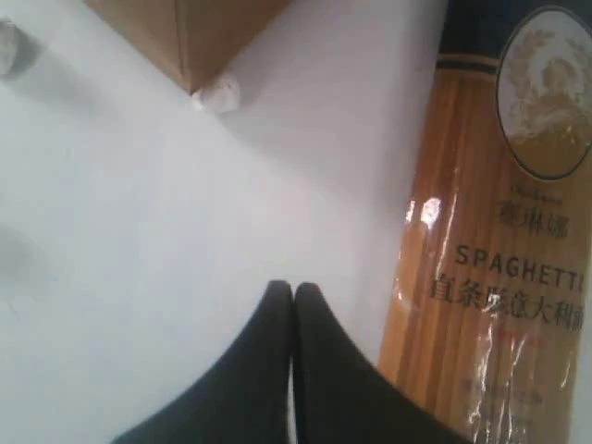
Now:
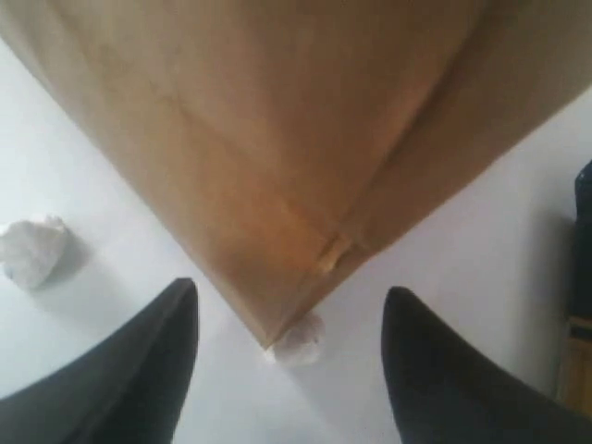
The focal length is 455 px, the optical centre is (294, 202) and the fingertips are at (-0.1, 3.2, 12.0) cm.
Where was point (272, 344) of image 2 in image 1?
[196, 92]
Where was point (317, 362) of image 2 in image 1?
[239, 108]
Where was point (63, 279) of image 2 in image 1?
[24, 66]
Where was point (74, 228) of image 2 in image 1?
[22, 24]
